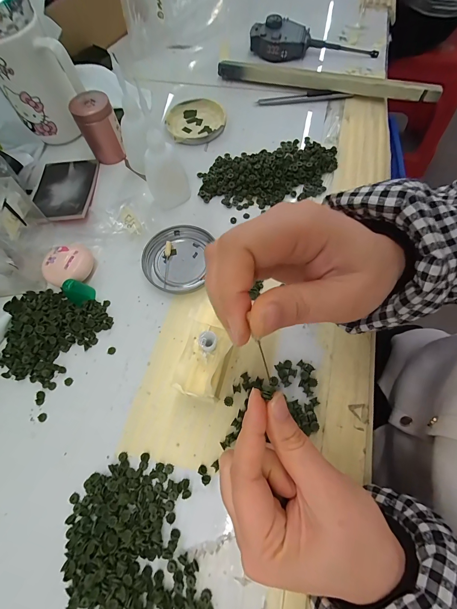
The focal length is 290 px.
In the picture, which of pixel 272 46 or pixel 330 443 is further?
pixel 272 46

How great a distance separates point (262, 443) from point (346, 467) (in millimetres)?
114

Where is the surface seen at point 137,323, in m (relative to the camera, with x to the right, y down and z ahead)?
(-0.089, 0.018, 0.281)

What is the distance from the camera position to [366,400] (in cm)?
24.1

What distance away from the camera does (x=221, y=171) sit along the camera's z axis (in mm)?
351

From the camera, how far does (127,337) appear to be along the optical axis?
0.276 m

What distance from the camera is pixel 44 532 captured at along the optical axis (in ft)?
0.708

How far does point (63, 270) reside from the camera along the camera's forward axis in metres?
0.283

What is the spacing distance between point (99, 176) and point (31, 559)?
1.250ft

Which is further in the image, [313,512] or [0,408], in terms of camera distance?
[0,408]

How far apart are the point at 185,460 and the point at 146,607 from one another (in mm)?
89

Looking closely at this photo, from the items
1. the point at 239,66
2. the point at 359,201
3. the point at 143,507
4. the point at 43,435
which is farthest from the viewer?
the point at 239,66

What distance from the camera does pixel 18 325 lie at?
10.83 inches

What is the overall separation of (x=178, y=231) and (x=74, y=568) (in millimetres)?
296

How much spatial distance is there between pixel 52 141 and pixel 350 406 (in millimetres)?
472

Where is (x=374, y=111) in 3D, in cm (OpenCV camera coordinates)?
(19.4, -25.8, 38.3)

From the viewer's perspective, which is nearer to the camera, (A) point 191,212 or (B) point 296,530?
(B) point 296,530

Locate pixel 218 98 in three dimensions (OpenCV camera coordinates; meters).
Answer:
(-0.013, -0.288, 0.402)

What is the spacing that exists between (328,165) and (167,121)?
22.3 cm

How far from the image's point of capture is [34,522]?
0.219 meters

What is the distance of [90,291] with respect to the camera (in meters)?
0.291

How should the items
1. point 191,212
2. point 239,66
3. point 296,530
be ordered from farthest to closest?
point 239,66 → point 191,212 → point 296,530

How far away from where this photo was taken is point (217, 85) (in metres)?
0.424
